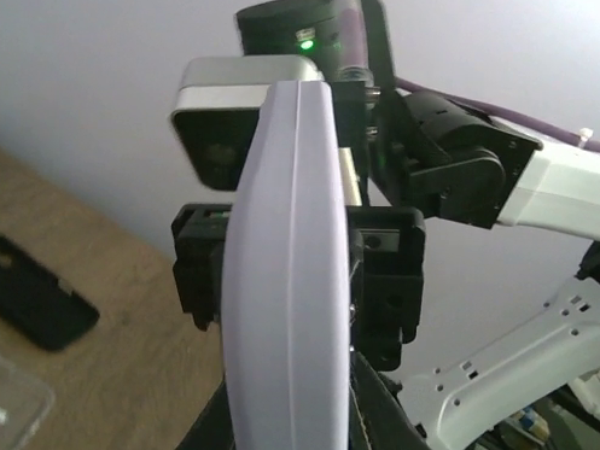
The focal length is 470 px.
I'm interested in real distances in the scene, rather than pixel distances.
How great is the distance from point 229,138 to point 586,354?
360 millimetres

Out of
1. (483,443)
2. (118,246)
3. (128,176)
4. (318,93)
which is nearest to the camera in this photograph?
(318,93)

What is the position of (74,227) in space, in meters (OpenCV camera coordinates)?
(-0.292, 0.003, 0.606)

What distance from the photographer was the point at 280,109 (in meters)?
0.07

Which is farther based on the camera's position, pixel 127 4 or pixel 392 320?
pixel 127 4

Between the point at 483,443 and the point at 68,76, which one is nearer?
the point at 68,76

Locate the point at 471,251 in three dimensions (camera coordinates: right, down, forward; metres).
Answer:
(0.247, 0.038, 0.685)

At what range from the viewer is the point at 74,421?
15.60 inches

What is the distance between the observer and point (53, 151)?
27.82 inches

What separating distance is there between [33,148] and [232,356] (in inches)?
30.77

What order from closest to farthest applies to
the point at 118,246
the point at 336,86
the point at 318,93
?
the point at 318,93, the point at 336,86, the point at 118,246

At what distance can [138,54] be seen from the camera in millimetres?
655

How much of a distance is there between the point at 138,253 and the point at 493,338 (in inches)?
21.28

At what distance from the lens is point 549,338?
1.256 ft

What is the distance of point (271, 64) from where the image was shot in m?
0.14

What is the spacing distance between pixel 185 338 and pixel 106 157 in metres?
0.31

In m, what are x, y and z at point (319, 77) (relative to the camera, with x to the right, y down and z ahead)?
(0.006, -0.043, 0.136)

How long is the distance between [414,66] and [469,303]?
0.35 metres

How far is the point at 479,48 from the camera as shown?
1.946 feet

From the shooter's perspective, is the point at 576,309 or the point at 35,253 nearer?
the point at 576,309

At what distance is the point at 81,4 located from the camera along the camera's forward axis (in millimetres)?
641

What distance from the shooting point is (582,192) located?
29.4 centimetres

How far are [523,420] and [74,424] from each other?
2.810 feet
